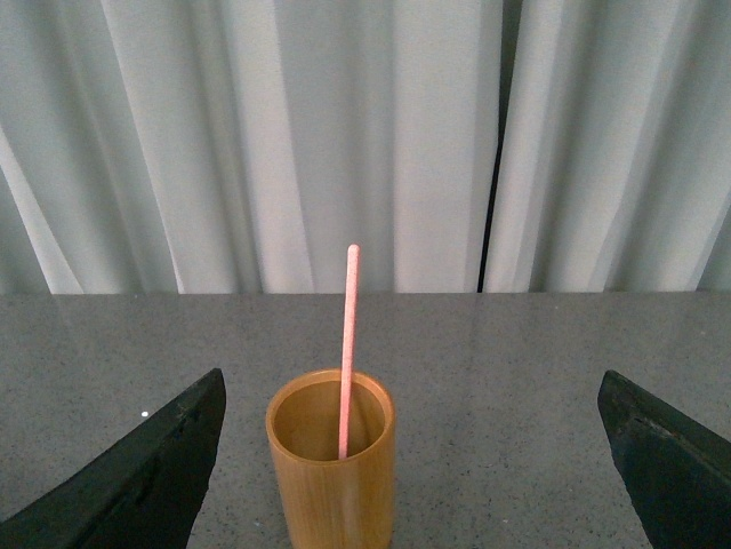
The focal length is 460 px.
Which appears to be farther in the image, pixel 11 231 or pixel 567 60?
pixel 11 231

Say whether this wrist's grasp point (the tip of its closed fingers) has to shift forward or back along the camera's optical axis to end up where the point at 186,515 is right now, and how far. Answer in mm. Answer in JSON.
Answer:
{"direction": "back", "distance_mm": 17}

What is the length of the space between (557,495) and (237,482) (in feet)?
0.889

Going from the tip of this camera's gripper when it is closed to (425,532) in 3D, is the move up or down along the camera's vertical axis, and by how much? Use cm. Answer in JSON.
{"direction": "down", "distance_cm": 17.2}

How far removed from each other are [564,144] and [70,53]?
0.611 metres

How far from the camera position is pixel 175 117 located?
526mm

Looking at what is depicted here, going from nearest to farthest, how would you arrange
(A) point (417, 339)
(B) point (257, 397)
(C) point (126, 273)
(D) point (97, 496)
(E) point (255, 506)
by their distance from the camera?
(D) point (97, 496)
(E) point (255, 506)
(B) point (257, 397)
(A) point (417, 339)
(C) point (126, 273)

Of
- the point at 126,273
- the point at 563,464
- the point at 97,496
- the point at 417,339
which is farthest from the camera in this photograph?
the point at 126,273

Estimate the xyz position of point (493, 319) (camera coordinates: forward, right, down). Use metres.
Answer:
(0.599, 0.169, 0.052)

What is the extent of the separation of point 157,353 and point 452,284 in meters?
0.400

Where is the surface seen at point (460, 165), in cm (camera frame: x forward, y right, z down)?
(55.4, 11.6, -14.0)

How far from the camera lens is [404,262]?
25.16 inches

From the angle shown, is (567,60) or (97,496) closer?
(97,496)

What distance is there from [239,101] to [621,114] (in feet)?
1.477

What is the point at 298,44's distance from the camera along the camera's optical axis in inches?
18.94

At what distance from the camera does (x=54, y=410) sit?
472 millimetres

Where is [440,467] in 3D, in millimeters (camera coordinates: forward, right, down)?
(401, 66, 165)

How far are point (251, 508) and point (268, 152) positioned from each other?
387mm

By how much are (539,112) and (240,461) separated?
489mm

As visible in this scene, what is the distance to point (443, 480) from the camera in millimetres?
389

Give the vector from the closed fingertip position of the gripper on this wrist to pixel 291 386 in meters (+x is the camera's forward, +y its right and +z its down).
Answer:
(0.205, -0.058, 0.048)

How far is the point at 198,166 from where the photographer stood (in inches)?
22.33

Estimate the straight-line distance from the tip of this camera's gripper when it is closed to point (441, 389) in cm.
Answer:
40.5

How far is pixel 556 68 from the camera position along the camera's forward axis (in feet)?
1.639

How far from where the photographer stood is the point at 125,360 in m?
0.538

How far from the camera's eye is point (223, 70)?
534 millimetres

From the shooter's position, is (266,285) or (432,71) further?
(266,285)
